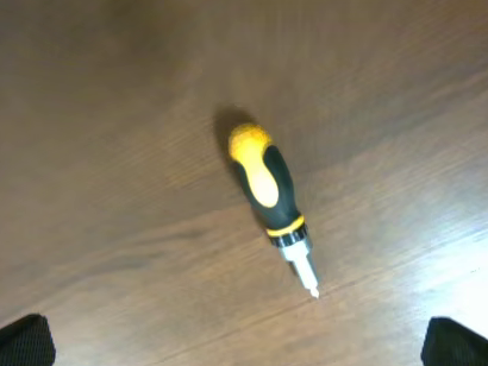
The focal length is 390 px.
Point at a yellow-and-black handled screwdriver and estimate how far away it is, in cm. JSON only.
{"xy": [255, 153], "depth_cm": 22.0}
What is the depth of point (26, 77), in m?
0.261
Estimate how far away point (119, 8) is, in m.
0.243
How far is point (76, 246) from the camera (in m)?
0.283
